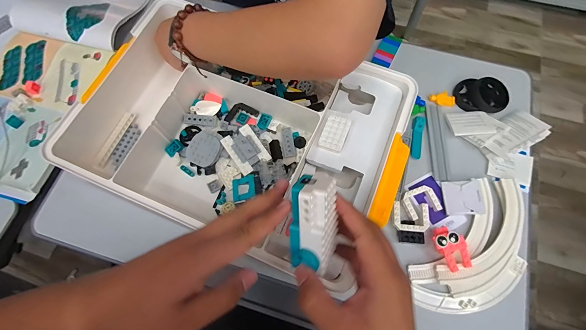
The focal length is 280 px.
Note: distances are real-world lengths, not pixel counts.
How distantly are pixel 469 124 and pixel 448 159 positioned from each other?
6.4 cm

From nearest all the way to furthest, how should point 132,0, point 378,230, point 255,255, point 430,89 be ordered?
1. point 378,230
2. point 255,255
3. point 430,89
4. point 132,0

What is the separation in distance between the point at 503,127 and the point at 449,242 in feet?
0.68

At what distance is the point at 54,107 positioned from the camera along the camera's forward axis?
1.508 ft

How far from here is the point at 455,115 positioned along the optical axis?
0.45 meters

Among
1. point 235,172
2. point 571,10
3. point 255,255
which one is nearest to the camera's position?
point 255,255

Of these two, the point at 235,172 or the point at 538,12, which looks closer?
the point at 235,172

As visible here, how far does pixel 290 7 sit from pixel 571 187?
1.25m

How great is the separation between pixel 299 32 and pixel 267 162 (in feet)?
0.59

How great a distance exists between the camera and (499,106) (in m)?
0.45

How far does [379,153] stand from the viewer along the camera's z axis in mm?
372

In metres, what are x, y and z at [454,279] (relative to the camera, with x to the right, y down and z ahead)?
(0.209, 0.148, 0.366)

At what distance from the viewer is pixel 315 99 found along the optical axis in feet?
1.45

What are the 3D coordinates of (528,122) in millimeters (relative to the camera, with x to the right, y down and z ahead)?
(363, -65, 436)

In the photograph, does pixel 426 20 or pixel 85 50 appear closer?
pixel 85 50

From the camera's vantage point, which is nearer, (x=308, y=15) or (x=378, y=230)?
(x=378, y=230)

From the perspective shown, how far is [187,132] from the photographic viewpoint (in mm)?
439

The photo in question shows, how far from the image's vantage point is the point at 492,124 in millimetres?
435

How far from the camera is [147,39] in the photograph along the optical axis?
1.426 ft

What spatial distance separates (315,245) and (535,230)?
3.779 ft

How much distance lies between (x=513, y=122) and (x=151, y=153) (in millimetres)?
552

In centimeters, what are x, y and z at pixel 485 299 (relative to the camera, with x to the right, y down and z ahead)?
(24.9, 17.4, 36.6)

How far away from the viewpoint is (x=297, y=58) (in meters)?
0.30
